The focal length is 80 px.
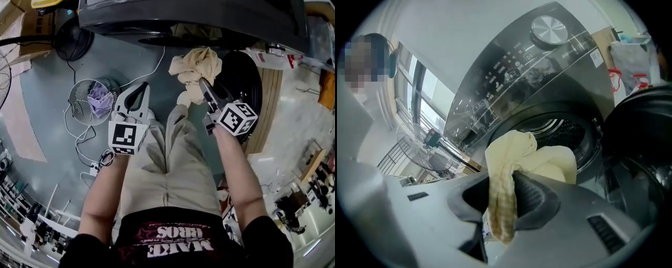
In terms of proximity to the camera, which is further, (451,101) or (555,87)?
(451,101)

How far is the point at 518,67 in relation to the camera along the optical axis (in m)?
0.123

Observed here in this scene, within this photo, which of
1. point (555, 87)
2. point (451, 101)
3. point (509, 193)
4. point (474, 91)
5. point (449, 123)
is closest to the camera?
point (509, 193)

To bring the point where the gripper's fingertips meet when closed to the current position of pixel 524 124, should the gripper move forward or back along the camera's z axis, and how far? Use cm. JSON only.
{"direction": "forward", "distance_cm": 9.0}

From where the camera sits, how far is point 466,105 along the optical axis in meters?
0.196

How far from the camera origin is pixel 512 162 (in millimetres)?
96

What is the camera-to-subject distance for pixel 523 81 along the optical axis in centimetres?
13.6

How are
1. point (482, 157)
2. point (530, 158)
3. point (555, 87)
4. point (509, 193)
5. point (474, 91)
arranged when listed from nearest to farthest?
point (509, 193) < point (530, 158) < point (555, 87) < point (474, 91) < point (482, 157)

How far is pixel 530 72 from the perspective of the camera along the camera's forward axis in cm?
12.3

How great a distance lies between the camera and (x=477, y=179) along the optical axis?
7.1cm

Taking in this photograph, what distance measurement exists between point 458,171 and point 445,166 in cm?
237.9

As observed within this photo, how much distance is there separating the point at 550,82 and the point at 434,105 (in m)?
2.252

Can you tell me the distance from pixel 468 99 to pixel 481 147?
0.180 m

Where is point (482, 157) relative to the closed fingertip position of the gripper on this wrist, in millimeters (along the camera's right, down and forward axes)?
(-89, 65, 242)

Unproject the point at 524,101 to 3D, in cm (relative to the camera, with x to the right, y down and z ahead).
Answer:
(4.4, -6.6, 16.1)

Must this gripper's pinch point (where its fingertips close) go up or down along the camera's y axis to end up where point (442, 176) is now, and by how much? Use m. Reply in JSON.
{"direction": "down", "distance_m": 1.917}

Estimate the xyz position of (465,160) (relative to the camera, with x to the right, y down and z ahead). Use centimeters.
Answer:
(-67.8, 51.1, 127.9)

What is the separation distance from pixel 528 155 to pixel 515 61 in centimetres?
16.4

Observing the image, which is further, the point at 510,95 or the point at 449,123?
the point at 449,123

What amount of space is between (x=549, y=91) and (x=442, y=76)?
1347 mm

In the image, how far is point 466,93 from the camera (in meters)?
0.175

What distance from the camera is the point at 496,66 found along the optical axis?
0.126 metres

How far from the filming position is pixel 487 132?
0.787 feet

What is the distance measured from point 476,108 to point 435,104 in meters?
2.061

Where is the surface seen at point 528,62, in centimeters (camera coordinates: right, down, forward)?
(4.6, -12.7, 11.3)

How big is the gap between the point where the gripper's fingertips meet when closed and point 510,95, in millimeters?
143
